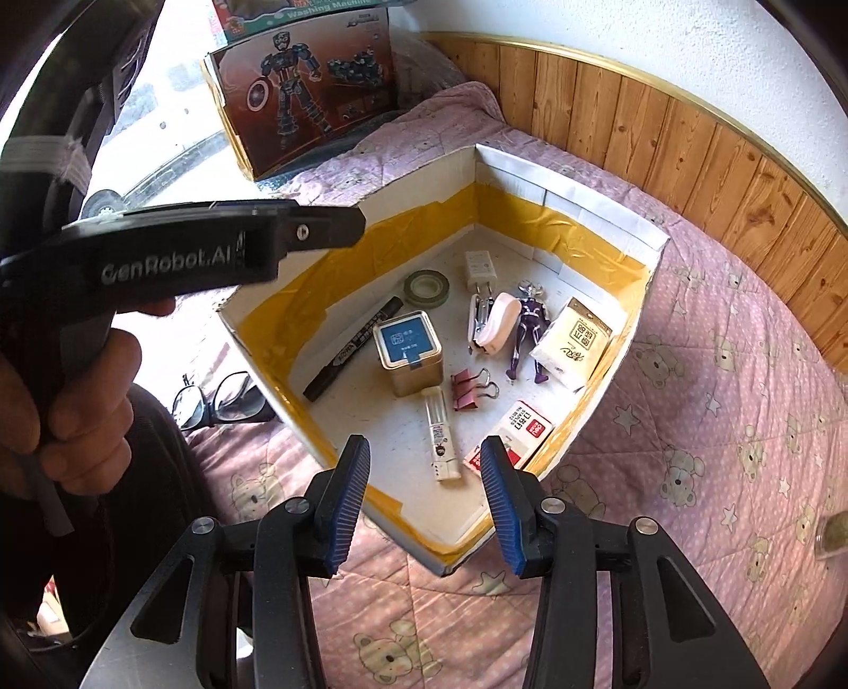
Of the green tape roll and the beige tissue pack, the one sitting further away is the green tape roll.
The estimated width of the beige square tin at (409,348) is 4.9 cm.
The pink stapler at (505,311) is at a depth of 28.5 cm.
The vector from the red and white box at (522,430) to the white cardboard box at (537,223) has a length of 21.6 cm.
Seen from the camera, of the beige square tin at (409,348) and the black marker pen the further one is the black marker pen.
